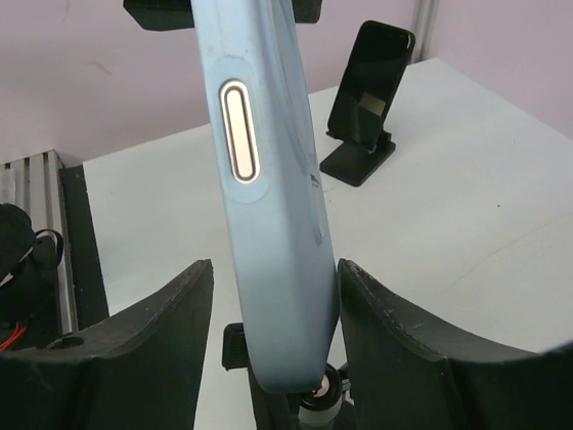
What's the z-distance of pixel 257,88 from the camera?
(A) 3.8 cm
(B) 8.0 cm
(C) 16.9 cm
B
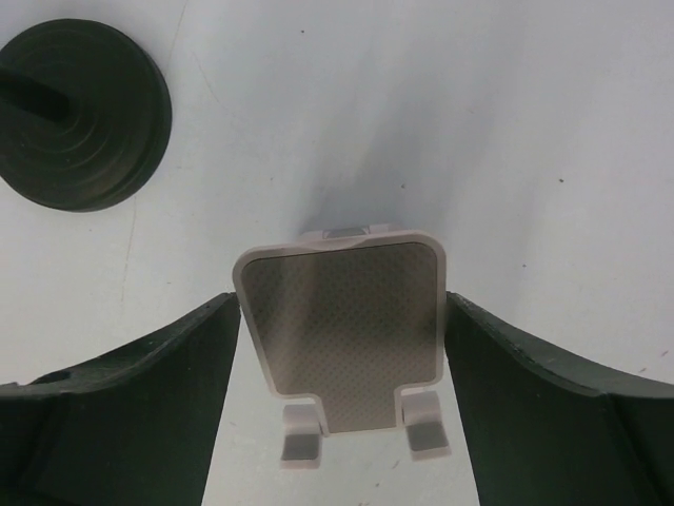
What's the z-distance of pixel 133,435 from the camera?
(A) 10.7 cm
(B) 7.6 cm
B
